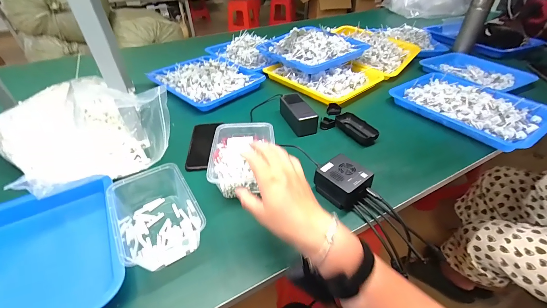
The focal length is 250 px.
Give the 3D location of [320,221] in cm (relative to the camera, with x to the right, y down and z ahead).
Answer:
(5.4, 7.8, 29.3)

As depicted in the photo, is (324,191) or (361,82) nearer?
(324,191)

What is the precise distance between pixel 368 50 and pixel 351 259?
798mm

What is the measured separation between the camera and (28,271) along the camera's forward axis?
0.43 metres

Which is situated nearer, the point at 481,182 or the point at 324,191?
the point at 324,191

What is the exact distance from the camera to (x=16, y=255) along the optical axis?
0.44 m

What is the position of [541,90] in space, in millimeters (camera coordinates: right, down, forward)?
(890, -211, 844)

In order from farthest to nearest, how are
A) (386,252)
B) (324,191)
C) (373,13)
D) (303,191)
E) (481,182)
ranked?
(373,13), (481,182), (324,191), (386,252), (303,191)

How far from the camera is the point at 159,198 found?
0.46m

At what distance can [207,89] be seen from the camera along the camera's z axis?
0.74 m

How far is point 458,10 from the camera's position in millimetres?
1555

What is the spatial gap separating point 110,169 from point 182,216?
0.20 meters

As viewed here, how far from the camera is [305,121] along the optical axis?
23.31 inches

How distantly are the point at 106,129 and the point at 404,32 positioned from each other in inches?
45.91

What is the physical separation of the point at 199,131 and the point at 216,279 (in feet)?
1.19

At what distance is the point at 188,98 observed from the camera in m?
0.71

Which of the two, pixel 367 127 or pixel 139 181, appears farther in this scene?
pixel 367 127

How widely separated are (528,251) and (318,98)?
0.65 m

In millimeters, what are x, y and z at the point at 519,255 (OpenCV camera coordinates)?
(617, 255, 638)

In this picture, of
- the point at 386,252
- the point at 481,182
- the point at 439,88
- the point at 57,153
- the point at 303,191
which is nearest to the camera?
the point at 303,191

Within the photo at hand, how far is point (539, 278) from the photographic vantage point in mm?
610

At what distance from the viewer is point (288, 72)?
0.84 m

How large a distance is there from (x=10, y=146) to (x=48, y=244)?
207 millimetres
